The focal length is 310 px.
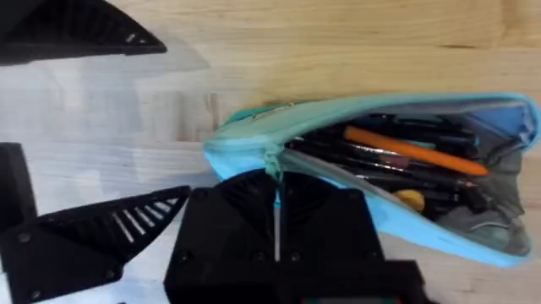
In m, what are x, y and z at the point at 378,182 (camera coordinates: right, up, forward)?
(0.081, -0.027, 0.240)

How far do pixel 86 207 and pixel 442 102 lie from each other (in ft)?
0.725

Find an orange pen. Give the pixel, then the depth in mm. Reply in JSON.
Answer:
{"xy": [415, 149], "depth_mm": 230}

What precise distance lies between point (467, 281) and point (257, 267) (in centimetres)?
25.6

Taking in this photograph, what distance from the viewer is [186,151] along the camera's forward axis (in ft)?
0.959

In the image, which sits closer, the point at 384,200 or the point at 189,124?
the point at 384,200

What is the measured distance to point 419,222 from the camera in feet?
0.654

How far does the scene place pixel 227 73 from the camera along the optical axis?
28.5 cm

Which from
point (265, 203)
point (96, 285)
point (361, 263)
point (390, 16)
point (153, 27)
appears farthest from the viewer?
point (153, 27)

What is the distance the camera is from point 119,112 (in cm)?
29.8

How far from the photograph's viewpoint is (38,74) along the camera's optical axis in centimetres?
30.5

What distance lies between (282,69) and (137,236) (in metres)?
0.180

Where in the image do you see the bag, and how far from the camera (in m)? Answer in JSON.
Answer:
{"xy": [381, 169], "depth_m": 0.237}

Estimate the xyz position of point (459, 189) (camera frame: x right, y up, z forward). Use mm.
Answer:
(142, -32, 237)

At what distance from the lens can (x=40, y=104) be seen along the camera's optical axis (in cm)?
30.6

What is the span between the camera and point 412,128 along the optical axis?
9.26 inches

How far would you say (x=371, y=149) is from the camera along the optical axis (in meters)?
0.235

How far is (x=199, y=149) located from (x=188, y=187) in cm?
8.3

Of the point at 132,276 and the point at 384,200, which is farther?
the point at 132,276
